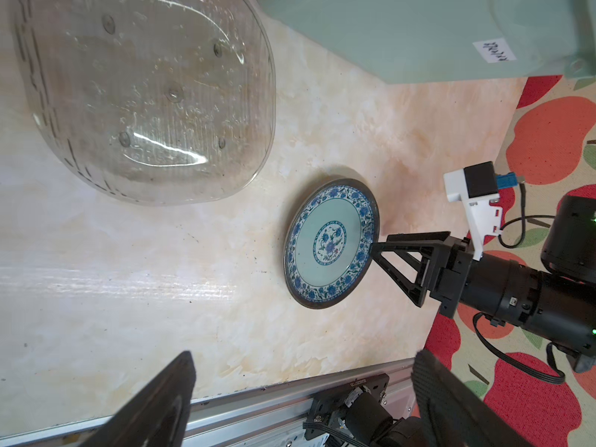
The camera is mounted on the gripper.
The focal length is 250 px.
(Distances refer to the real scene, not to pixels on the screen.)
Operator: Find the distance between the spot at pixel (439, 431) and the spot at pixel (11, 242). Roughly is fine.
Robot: Approximately 237mm
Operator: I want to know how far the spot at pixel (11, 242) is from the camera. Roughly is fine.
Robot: Approximately 156mm
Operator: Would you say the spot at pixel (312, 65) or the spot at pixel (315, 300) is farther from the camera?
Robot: The spot at pixel (315, 300)
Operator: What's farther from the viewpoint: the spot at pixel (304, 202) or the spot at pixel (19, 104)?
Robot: The spot at pixel (304, 202)
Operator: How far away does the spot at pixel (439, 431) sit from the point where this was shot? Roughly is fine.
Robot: Approximately 79mm
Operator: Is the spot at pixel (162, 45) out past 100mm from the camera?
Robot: Yes
